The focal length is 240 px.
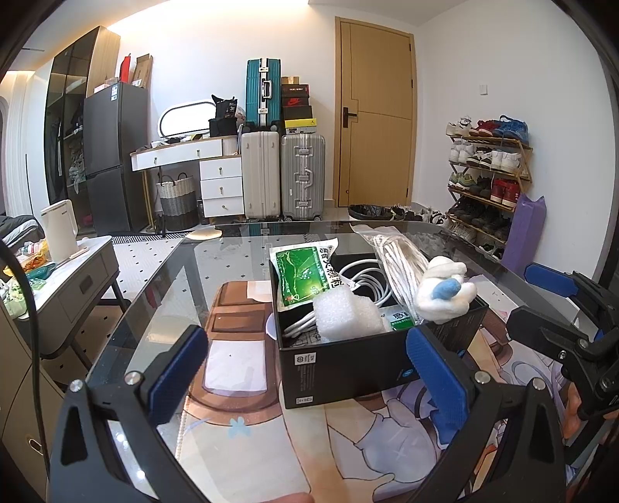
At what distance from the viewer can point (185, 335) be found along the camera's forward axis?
3.64 inches

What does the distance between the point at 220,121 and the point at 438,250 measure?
5.829ft

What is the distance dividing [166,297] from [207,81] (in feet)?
7.434

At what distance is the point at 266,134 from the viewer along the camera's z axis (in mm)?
1597

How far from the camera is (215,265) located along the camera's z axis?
1.245 feet

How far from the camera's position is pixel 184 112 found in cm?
167.6

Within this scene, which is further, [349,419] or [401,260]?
[401,260]

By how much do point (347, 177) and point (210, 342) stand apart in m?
2.360

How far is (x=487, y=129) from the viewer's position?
3.403 ft

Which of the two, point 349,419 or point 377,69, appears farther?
point 377,69

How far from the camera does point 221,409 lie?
15.1 centimetres

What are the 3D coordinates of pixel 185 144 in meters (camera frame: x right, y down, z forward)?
(-0.944, -0.870, 1.516)

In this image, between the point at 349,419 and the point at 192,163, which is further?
the point at 192,163

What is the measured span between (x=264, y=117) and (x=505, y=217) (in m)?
1.913

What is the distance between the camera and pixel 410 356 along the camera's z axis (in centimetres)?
10.2

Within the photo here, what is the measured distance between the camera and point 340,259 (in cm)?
23.9

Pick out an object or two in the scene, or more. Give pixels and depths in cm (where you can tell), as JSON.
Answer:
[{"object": "black cardboard box", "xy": [340, 372], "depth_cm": 14.4}, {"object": "white foam block", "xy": [344, 317], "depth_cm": 12.3}, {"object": "glass table", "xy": [162, 294]}]

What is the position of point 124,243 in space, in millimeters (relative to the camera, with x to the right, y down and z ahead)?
(-1544, -120, 1562)
